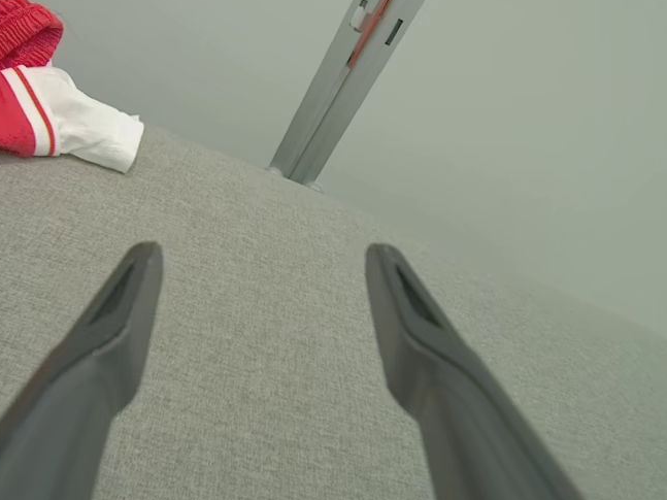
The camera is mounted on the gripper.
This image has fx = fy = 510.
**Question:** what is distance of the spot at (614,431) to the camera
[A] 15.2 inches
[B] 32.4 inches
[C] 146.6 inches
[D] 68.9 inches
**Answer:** A

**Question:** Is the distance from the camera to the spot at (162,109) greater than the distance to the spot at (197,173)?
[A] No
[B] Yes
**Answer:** B

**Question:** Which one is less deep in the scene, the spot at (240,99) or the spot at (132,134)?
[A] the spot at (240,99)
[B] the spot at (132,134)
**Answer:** B

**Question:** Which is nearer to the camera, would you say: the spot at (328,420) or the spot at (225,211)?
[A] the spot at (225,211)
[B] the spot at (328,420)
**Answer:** B

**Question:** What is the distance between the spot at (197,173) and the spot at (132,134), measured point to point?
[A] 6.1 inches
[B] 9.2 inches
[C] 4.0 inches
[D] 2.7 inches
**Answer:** D

